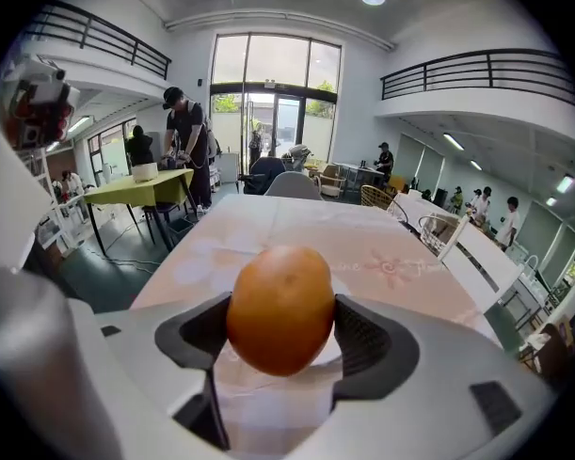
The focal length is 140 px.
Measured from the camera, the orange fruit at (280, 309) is 61 mm away.
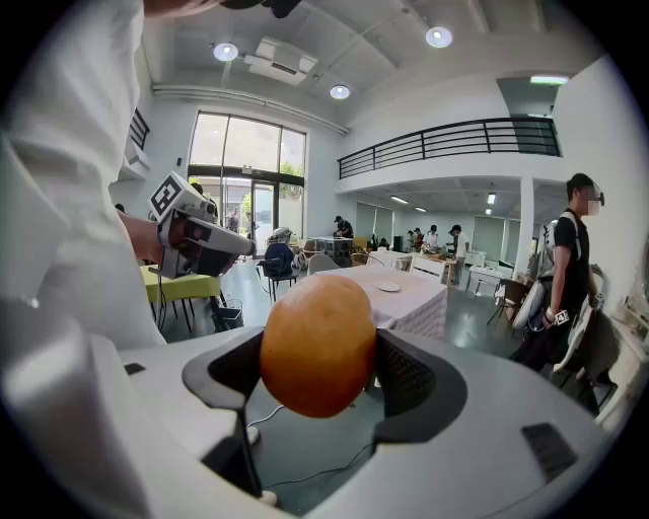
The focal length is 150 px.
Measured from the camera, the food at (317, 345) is 79 mm away.
